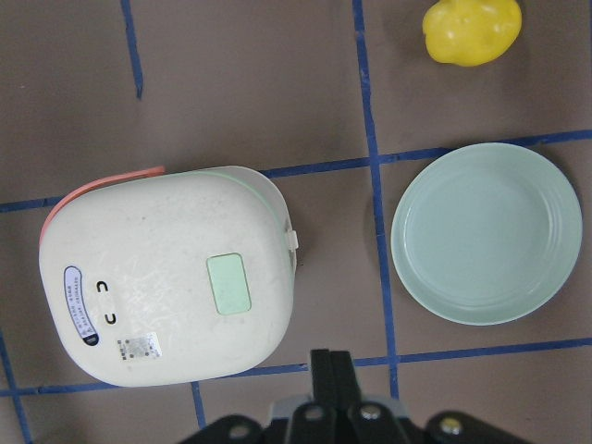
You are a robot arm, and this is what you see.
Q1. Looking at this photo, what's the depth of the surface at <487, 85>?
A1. 45.1 centimeters

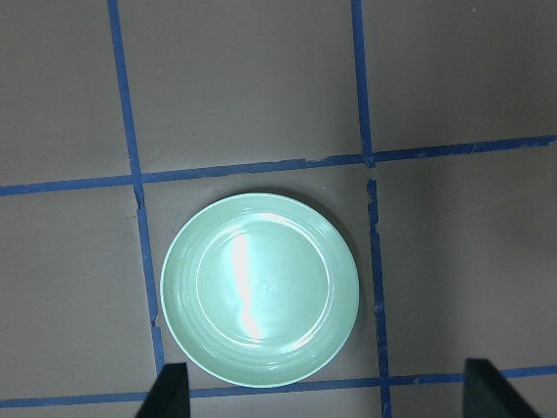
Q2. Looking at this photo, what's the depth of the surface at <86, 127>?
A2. 47.5 centimeters

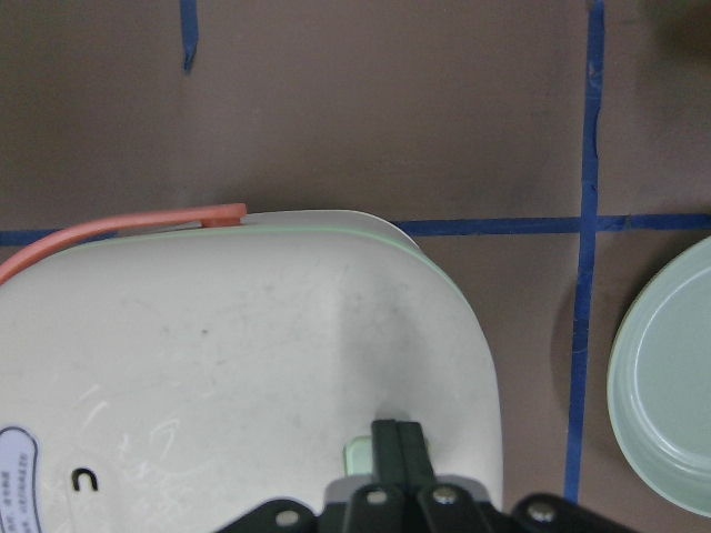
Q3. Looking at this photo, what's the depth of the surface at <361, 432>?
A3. 15.5 centimeters

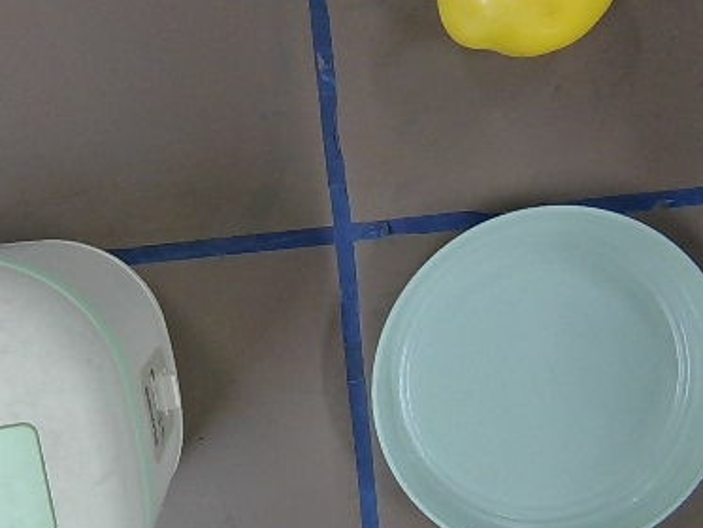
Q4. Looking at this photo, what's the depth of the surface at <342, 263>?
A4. 49.4 centimeters

